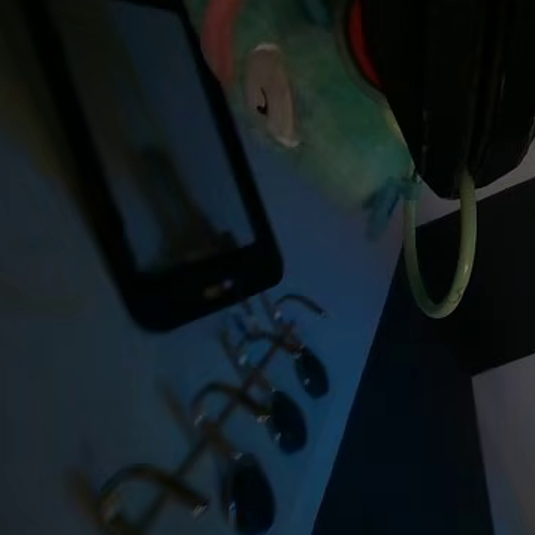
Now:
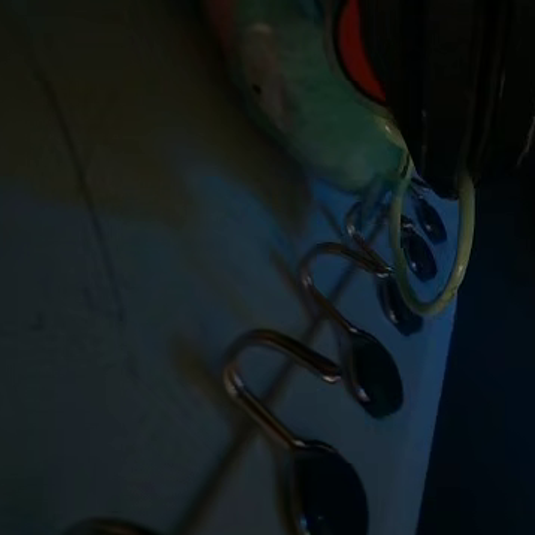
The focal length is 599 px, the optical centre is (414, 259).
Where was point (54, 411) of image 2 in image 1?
out of view
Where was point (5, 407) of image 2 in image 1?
on the gripper
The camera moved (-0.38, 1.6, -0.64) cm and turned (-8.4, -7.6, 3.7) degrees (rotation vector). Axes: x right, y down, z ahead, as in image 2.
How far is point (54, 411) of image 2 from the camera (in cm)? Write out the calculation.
Same point in image 1: out of view, so can't triangulate
Estimated depth ~ 8.5 cm
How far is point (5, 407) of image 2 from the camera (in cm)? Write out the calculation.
Same point in image 1: it moves with the camera, so can't triangulate
Estimated depth ~ 8.0 cm
